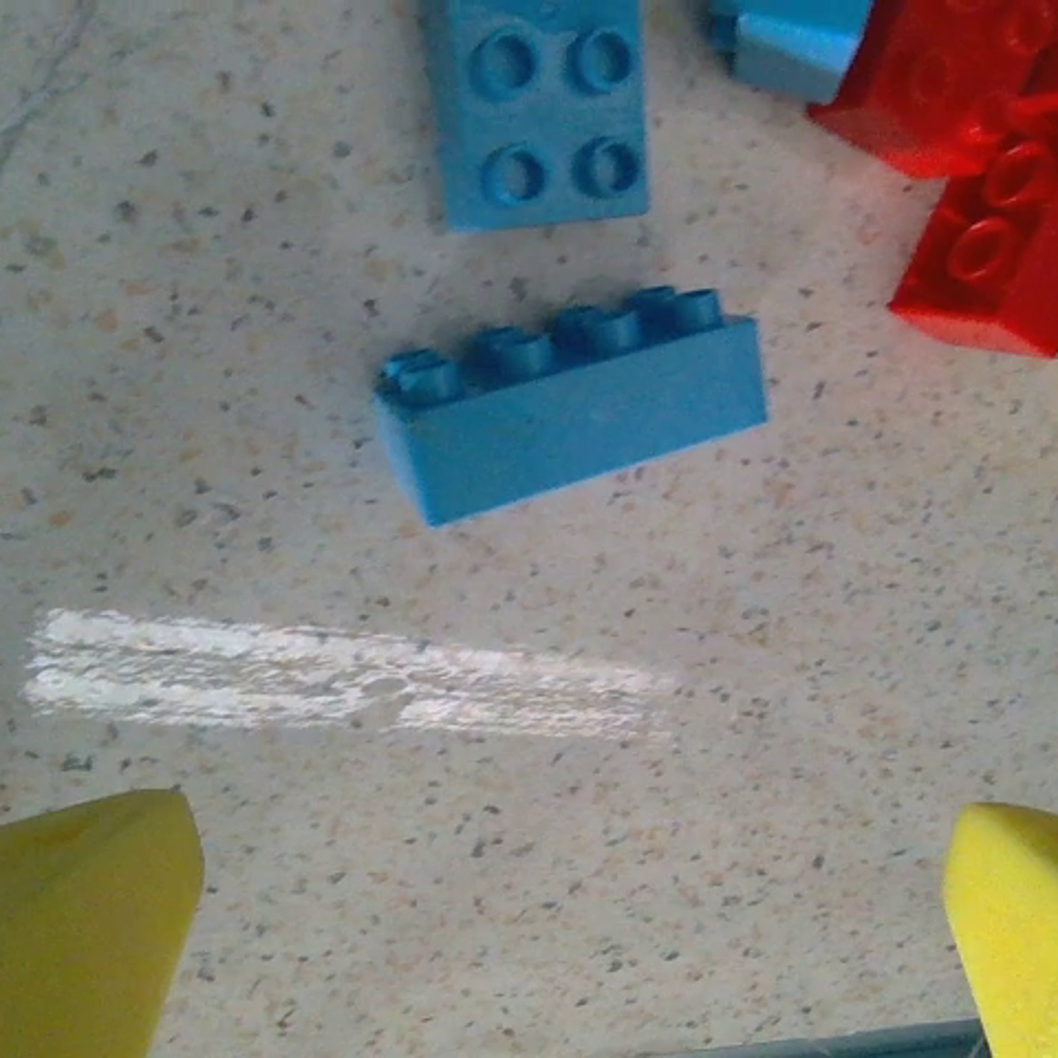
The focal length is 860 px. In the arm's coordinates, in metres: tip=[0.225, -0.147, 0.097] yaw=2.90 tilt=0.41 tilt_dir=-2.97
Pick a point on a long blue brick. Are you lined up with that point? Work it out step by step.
Long blue brick: at (569, 408)
Where the gripper would land: (409, 574)
Gap right in the image ≈ 0.022 m
Gap up in the image ≈ 0.036 m
Image right, in the arm's axes = (cos(yaw), sin(yaw)) = (cos(2.90), sin(2.90)) = (-0.971, 0.239)
Image up, in the arm's axes = (-sin(yaw), cos(yaw)) = (-0.239, -0.971)
Move = gap right × image right + gap up × image up = 0.022 × (-0.971, 0.239) + 0.036 × (-0.239, -0.971) = (-0.030, -0.030) m
Goal = tip + move = (0.225, -0.147) + (-0.030, -0.030) = (0.195, -0.177) m
Length of the move = √((-0.030)² + (-0.030)²) = 0.042 m
Lined up (within 0.02 m)? 0.042 ≥ 0.02, so no
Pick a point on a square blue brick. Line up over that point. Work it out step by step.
Square blue brick: at (541, 106)
Where the gripper would land: (409, 574)
Gap right in the image ≈ 0.022 m
Gap up in the image ≈ 0.083 m
Image right, in the arm's axes = (cos(yaw), sin(yaw)) = (cos(2.90), sin(2.90)) = (-0.971, 0.239)
Image up, in the arm's axes = (-sin(yaw), cos(yaw)) = (-0.239, -0.971)
Move = gap right × image right + gap up × image up = 0.022 × (-0.971, 0.239) + 0.083 × (-0.239, -0.971) = (-0.041, -0.075) m
Goal = tip + move = (0.225, -0.147) + (-0.041, -0.075) = (0.184, -0.222) m
Length of the move = √((-0.041)² + (-0.075)²) = 0.085 m
Lined up to begin with (within 0.02 m)? 0.085 ≥ 0.02, so no
